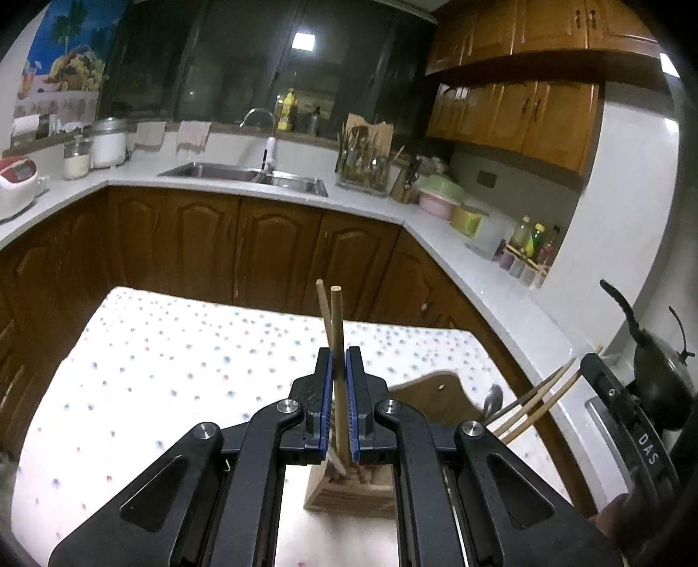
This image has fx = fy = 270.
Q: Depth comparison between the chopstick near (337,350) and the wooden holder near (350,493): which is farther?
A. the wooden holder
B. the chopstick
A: A
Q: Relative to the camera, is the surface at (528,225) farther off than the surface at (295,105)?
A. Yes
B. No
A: B
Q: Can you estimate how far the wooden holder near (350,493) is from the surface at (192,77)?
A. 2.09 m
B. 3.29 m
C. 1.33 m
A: A
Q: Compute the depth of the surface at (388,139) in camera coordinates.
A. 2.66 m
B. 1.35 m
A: B
